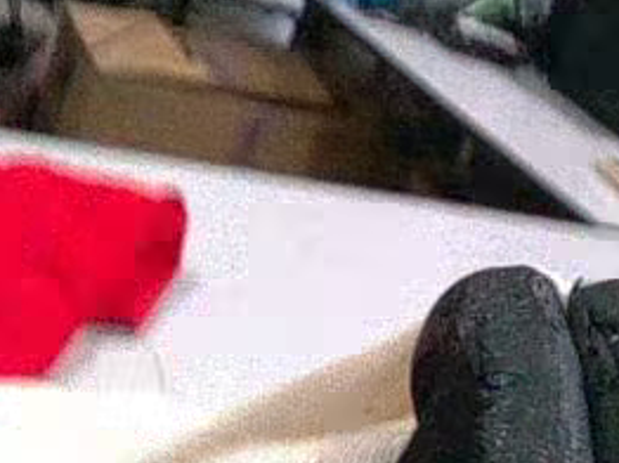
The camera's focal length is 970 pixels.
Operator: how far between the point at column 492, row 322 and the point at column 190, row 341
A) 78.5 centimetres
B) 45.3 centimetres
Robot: B) 45.3 centimetres
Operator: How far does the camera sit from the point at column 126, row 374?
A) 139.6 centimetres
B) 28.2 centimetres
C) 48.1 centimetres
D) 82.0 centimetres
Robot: C) 48.1 centimetres
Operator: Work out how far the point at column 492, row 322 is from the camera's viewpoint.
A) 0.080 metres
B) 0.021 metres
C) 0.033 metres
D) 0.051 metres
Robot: A) 0.080 metres
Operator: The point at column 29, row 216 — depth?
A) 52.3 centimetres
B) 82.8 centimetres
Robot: A) 52.3 centimetres
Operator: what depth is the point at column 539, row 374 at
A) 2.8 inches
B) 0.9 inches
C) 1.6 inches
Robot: A) 2.8 inches
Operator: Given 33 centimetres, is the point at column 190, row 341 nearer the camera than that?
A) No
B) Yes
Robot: A) No
